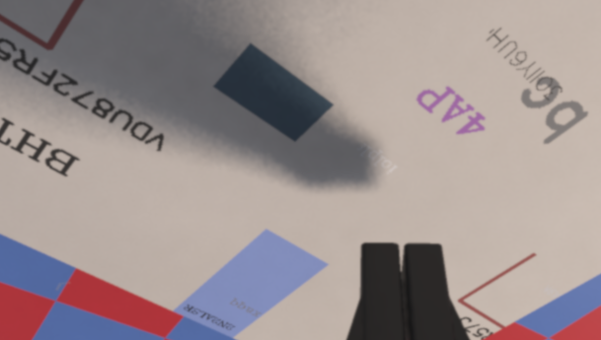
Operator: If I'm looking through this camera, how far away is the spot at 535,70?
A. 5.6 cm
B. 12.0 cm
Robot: B. 12.0 cm
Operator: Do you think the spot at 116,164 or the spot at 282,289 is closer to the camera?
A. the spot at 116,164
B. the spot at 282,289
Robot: A. the spot at 116,164
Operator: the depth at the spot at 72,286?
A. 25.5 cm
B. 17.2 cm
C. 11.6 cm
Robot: B. 17.2 cm
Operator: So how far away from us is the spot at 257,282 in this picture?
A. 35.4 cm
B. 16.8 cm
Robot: B. 16.8 cm
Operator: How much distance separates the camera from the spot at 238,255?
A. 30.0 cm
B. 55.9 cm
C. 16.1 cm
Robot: C. 16.1 cm
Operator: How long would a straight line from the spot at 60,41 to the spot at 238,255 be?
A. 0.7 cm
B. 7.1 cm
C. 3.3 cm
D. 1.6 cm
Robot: B. 7.1 cm
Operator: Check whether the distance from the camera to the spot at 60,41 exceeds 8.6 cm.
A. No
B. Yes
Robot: B. Yes
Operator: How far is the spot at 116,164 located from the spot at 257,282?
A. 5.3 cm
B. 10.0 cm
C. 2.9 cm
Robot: A. 5.3 cm
